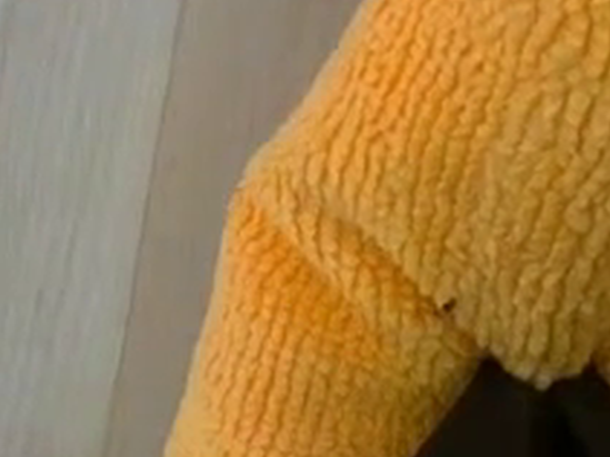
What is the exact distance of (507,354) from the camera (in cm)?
8.9

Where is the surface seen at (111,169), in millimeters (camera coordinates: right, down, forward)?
(-27, -8, 141)

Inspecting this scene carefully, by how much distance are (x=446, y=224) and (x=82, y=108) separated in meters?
0.07

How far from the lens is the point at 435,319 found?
90mm

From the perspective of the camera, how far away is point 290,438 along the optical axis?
0.309ft

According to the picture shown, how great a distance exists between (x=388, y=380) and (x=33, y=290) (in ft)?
0.23

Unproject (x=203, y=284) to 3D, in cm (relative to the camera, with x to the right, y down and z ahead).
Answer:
(-1.3, 0.8, 13.2)

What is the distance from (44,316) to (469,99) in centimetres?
8.1

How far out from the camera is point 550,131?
81 millimetres

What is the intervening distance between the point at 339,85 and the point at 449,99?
1.2 centimetres

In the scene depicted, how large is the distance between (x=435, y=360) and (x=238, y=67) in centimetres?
6.1

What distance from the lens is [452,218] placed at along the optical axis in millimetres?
87

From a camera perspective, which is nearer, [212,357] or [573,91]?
[573,91]

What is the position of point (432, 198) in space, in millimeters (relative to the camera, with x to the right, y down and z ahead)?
(12, -3, 87)

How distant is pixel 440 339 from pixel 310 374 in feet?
0.04

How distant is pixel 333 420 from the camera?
93 millimetres

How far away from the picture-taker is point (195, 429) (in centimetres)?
10.1

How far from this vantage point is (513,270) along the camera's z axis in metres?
0.09

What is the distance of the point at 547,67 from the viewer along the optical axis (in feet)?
0.27
